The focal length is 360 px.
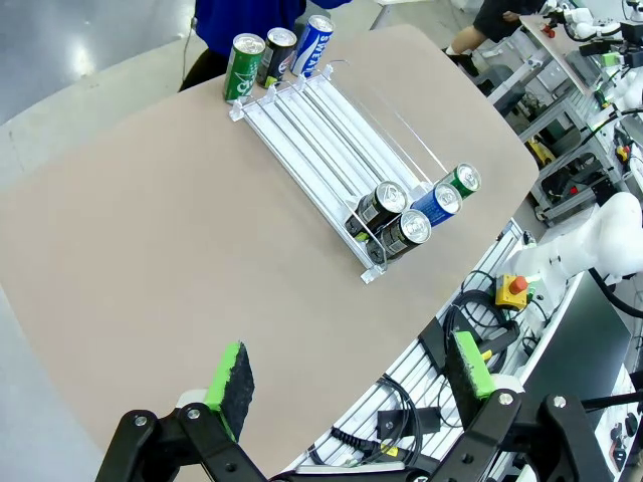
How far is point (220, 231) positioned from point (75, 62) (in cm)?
171.5

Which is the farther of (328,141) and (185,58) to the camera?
(185,58)

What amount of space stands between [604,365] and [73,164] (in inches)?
56.81

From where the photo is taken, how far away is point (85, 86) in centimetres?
139.8

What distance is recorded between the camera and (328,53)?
0.75 meters

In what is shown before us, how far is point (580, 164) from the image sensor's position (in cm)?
204.9

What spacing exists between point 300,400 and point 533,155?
2.23 meters

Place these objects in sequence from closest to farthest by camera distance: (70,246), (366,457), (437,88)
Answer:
(70,246) → (366,457) → (437,88)

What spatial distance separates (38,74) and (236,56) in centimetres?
165.9

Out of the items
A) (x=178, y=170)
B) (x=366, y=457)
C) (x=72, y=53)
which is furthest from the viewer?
(x=72, y=53)

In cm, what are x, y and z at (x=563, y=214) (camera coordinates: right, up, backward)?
(163.6, 21.1, -207.9)

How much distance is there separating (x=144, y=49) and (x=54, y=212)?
5.304 feet

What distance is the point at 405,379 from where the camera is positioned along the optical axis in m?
0.72

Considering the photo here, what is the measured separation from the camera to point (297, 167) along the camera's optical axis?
60.8 centimetres

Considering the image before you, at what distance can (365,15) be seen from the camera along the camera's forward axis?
2306 mm

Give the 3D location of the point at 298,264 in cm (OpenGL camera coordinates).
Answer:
(-3.4, -2.9, -55.9)

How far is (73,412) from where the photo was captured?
37.3cm

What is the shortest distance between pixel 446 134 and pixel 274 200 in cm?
46.7

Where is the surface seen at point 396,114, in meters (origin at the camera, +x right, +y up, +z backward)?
(0.165, 0.286, -0.752)

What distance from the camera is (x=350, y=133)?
678 mm

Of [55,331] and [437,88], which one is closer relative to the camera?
[55,331]

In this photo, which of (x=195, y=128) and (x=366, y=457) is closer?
(x=195, y=128)

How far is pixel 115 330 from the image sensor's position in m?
0.43
